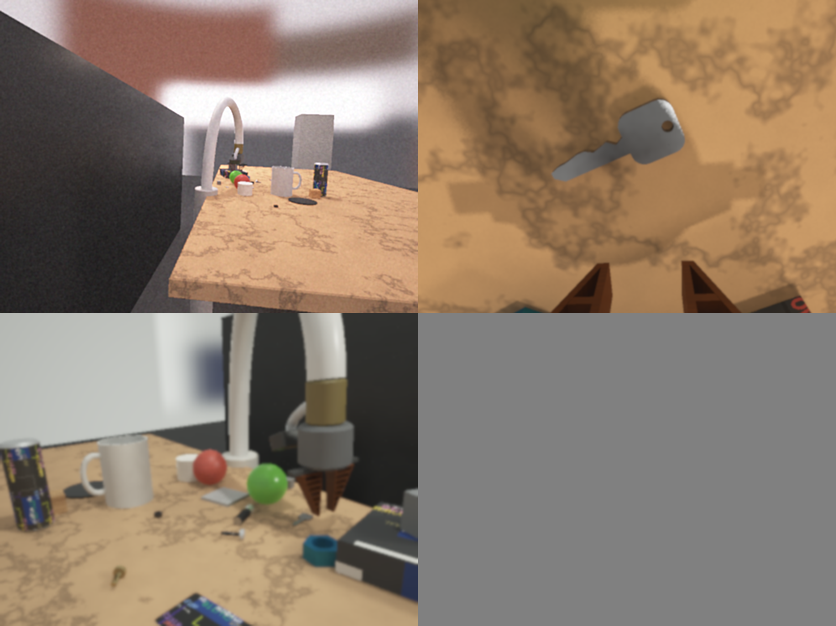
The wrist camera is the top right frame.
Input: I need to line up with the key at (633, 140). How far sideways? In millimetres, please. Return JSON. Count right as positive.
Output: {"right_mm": -4}
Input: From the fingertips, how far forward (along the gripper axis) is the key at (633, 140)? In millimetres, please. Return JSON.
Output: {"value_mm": 21}
